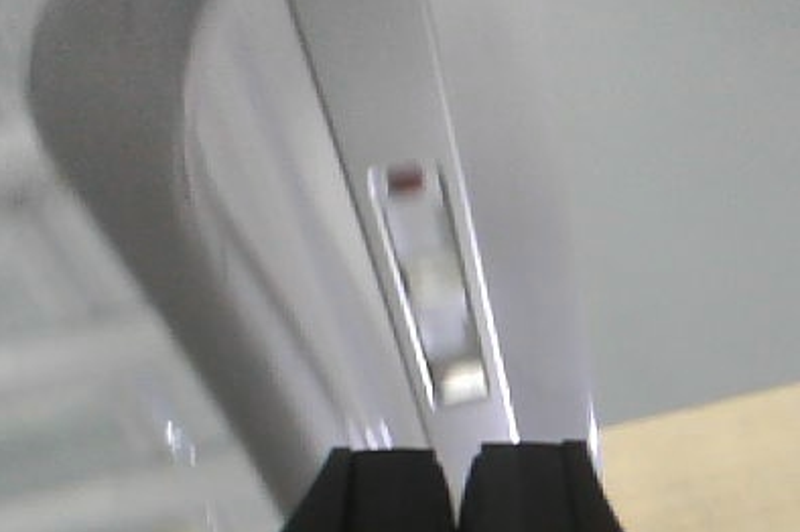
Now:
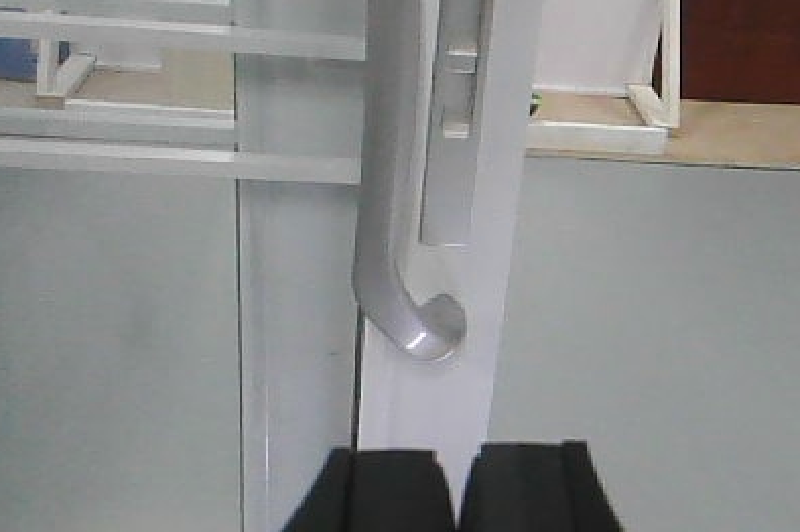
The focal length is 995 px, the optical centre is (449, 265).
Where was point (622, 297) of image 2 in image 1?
[702, 69]
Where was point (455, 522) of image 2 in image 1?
on the gripper
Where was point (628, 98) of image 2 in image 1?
out of view
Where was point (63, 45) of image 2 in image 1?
out of view
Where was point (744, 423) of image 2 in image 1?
out of view
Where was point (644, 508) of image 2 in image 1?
[783, 330]
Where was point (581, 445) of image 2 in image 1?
on the gripper
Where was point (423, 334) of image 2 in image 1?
out of view
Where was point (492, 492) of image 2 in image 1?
on the gripper
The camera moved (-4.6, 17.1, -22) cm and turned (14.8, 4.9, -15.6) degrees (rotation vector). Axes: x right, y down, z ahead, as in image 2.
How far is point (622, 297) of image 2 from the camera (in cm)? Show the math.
Match in image 1: (702, 69)
Lens distortion: small
Corrected for the turn = (702, 69) rotated by (-14.8, -4.9, 15.6) degrees = (619, 388)
Shift in y = 388 - 297 = 91 px
Pixels from centre = 388 - 265 = 123 px
Depth = (focal length * move down - pixels from centre * move ahead) / shift = (995 * 17.1 - 123 * (-22)) / 91 = (17014.5 - (-2706)) / 91 = 19720.5 / 91 = 216.7 cm
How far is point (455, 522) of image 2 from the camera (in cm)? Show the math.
Match in image 1: it moves with the camera, so can't triangulate
Depth: about 10.0 cm
